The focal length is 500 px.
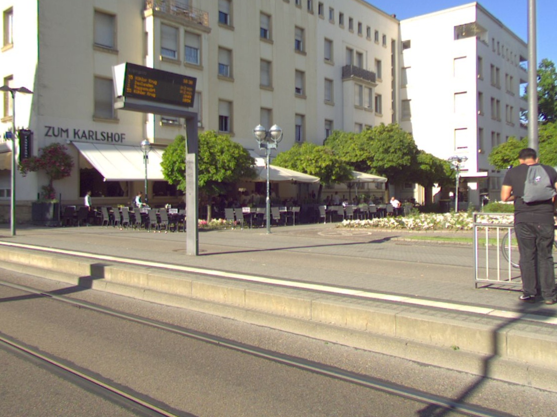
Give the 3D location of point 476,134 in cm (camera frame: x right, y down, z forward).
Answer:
(1809, -654, 4562)

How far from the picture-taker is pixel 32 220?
22.0 metres

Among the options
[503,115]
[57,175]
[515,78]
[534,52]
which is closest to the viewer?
[534,52]

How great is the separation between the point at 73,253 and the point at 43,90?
15.1 m

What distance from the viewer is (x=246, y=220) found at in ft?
68.3

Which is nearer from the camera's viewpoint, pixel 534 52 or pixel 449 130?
pixel 534 52

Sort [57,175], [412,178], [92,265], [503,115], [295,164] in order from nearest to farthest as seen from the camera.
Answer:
1. [92,265]
2. [57,175]
3. [295,164]
4. [412,178]
5. [503,115]

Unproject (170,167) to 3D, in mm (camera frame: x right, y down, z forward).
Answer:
(-4607, -1713, 21169)

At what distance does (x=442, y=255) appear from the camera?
11334 millimetres

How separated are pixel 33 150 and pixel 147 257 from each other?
16068 mm

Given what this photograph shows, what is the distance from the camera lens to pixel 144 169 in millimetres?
24254

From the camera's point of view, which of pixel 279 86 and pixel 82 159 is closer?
pixel 82 159

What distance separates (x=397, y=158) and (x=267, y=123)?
932cm

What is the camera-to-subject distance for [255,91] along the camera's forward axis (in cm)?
3370

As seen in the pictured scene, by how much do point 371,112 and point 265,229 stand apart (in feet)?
84.1

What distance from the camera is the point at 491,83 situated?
160 feet

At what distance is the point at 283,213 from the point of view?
23021 millimetres

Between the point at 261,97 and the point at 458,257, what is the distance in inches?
1001

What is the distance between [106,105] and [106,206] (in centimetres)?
510

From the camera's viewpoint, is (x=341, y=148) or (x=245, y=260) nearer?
(x=245, y=260)

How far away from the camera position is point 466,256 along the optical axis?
11.1m

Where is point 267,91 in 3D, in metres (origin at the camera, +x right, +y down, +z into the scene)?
(-0.76, -7.99, 34.58)

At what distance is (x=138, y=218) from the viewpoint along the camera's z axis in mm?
19627
